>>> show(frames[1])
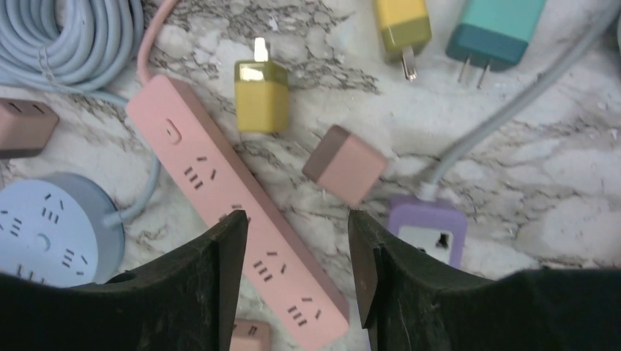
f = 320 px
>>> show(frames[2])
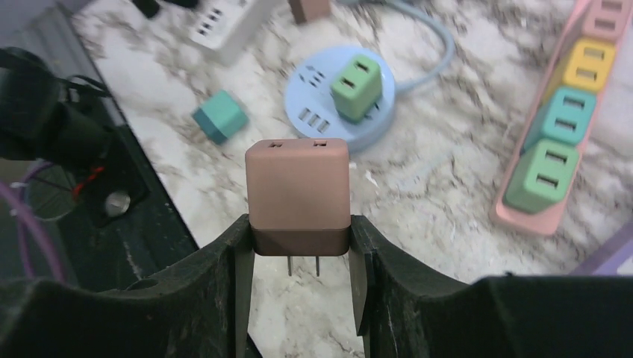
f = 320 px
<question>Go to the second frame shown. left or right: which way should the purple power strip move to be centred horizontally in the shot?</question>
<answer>left</answer>
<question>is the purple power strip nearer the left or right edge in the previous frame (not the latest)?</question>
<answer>right</answer>
